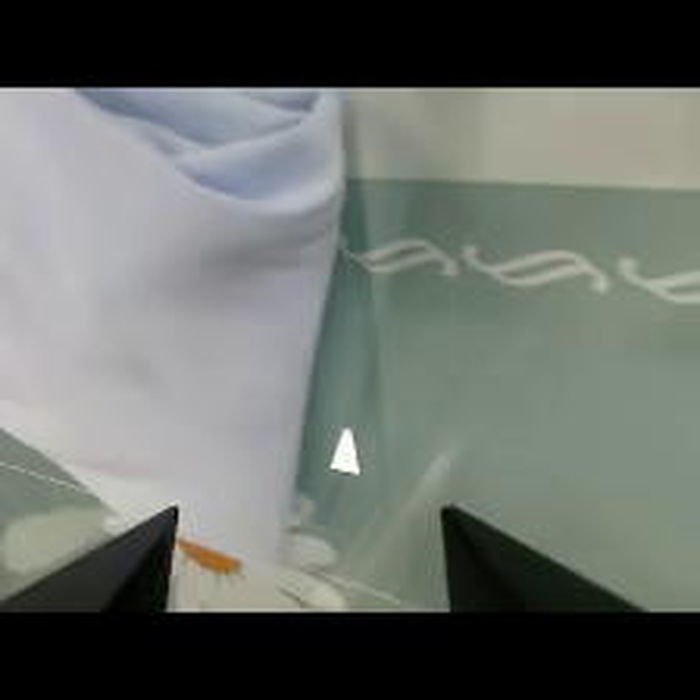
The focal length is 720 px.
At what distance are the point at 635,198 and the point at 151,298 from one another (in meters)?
0.15

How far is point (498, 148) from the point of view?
0.17m

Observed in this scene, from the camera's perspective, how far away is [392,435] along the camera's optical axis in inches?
8.65

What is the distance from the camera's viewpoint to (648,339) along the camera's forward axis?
0.17 meters

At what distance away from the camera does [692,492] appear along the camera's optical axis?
0.571 ft

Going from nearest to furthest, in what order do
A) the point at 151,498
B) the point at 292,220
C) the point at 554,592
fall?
the point at 554,592
the point at 292,220
the point at 151,498

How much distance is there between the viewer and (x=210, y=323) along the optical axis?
0.23 metres

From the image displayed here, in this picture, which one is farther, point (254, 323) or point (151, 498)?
point (151, 498)

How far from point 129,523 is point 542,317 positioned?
8.20 inches

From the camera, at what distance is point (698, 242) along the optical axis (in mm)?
154

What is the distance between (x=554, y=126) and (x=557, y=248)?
28 mm

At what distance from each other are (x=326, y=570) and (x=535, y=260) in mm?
143

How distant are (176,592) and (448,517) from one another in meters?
0.18

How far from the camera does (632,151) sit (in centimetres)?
15.2

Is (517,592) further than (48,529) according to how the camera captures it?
No

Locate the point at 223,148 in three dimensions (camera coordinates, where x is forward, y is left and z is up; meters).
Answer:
(0.199, 0.022, 0.067)

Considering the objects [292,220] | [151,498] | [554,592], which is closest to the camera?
[554,592]

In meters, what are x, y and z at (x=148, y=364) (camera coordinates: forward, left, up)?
(0.251, 0.054, 0.009)

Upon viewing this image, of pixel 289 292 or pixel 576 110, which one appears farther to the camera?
pixel 289 292

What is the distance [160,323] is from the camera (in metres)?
0.24

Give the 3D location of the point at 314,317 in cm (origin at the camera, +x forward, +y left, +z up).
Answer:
(21.3, -0.3, 2.2)

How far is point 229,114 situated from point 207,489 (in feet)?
0.46

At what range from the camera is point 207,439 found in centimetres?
25.8
